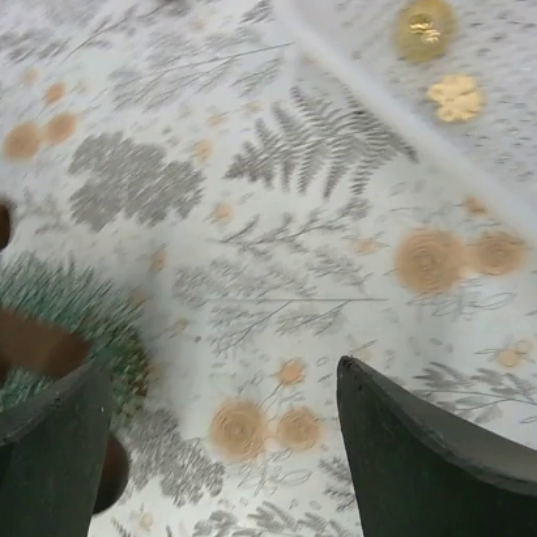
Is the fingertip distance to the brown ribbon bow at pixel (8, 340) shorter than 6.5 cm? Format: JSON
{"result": false}
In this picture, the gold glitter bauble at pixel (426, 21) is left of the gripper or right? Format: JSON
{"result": "right"}
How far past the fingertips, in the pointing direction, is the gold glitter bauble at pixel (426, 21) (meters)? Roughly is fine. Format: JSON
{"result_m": 0.29}
